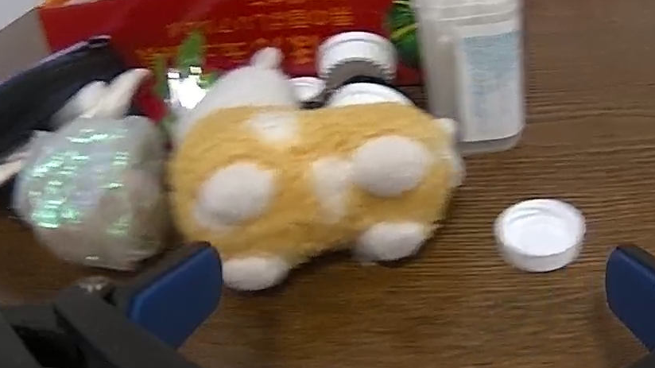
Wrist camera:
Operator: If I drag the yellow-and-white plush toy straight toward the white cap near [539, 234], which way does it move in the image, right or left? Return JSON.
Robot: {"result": "right"}
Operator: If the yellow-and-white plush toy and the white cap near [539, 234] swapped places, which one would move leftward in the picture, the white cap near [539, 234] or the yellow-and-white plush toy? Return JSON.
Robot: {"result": "the white cap"}
